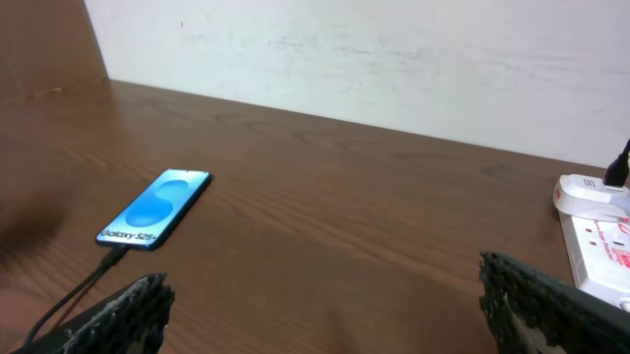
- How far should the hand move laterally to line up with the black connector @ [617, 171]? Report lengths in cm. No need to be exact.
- Right: 33 centimetres
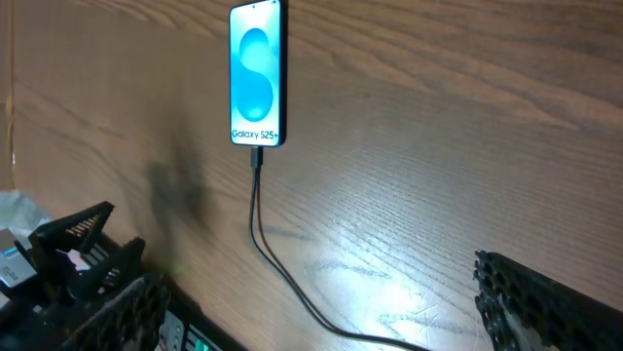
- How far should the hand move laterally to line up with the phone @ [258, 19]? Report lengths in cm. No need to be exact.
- Left: 6 centimetres
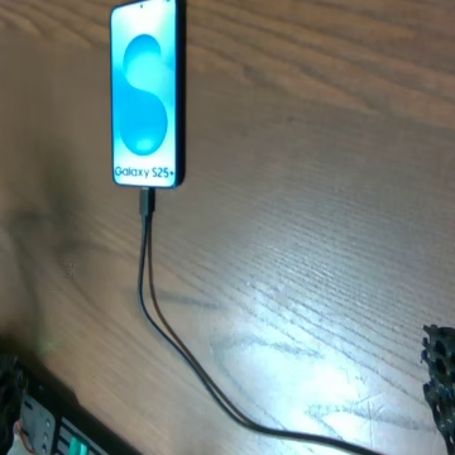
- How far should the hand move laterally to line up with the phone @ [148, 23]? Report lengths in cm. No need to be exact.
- Left: 5 centimetres
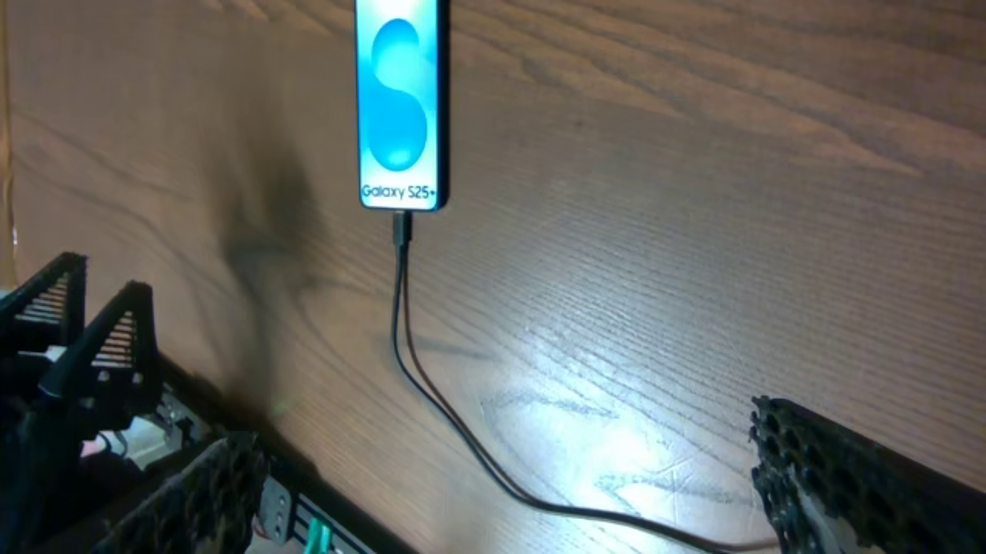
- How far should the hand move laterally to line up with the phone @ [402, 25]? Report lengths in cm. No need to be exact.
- Left: 6 centimetres
